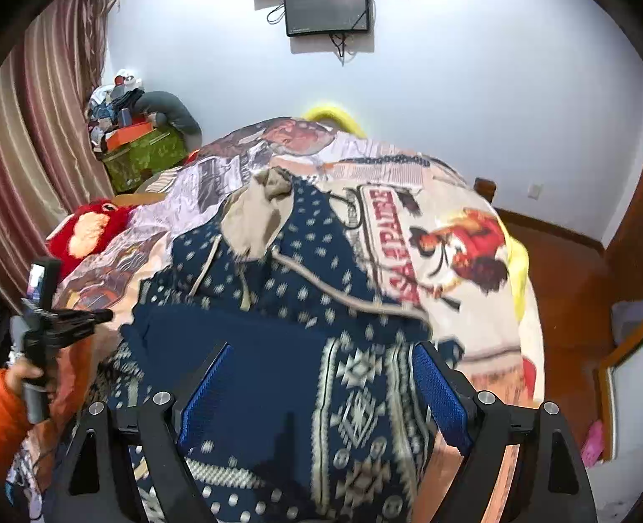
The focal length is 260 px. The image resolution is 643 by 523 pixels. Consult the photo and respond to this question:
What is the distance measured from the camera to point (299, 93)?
118.2 cm

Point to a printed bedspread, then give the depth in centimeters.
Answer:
(446,225), 36.7 centimeters

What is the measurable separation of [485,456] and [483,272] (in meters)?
0.318

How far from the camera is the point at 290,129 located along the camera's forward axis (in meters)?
0.617

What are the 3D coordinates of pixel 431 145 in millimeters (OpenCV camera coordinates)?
(596, -640, 1211)

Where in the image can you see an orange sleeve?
(2, 414)

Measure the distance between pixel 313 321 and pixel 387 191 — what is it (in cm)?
27.2

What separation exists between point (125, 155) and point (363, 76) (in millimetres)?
1421

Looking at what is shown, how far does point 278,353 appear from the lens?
0.240m

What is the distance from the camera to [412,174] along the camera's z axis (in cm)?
47.1

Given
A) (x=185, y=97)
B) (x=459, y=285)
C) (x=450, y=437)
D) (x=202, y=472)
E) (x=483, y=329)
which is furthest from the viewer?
(x=185, y=97)

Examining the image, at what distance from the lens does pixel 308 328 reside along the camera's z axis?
25.0cm

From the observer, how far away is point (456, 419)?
6.4 cm

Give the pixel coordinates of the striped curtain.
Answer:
(31, 158)

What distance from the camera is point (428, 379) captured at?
92 millimetres

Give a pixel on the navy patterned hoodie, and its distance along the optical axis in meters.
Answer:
(253,367), 0.235 meters

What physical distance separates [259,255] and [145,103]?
5.171 ft

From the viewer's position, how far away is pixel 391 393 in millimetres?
189

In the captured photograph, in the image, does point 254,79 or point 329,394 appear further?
point 254,79

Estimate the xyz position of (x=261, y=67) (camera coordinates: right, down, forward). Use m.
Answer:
(-0.329, -1.072, 1.094)

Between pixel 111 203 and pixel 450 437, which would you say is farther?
pixel 111 203

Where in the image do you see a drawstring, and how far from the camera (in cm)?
(341,296), 25.1 cm
